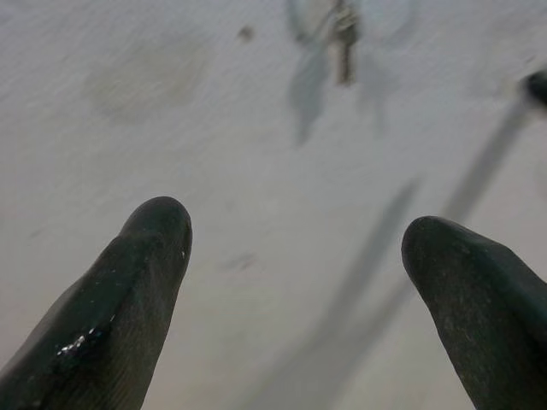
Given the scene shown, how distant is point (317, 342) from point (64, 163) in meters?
0.30

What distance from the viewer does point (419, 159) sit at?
0.885 feet

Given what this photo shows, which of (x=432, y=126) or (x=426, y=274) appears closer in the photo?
(x=426, y=274)

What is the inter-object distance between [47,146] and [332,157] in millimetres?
184

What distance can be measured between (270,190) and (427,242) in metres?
0.17

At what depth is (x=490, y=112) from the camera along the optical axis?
258mm

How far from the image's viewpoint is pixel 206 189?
0.25 meters

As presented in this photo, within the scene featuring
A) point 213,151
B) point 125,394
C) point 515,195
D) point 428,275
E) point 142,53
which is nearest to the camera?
point 125,394

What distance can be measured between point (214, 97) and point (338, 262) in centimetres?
18.6

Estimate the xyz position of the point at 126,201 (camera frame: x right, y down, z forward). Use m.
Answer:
(-0.105, -0.003, 0.239)

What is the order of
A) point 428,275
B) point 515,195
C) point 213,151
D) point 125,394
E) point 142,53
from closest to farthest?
point 125,394, point 428,275, point 142,53, point 213,151, point 515,195

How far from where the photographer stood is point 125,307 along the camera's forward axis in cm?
6.1

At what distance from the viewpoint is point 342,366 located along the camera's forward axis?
429mm

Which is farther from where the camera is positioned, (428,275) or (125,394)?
(428,275)

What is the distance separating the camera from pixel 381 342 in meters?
0.41

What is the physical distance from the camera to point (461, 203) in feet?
1.00

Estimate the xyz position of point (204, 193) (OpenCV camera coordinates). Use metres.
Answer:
(-0.052, -0.009, 0.249)

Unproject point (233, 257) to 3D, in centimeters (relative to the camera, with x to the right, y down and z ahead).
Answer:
(-3.6, 4.3, 29.0)

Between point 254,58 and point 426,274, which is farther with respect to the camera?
point 254,58

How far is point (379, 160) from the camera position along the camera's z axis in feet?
0.86

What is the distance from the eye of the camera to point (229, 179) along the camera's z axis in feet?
0.81

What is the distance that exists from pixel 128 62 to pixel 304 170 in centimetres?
13.2

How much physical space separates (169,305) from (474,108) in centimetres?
25.9
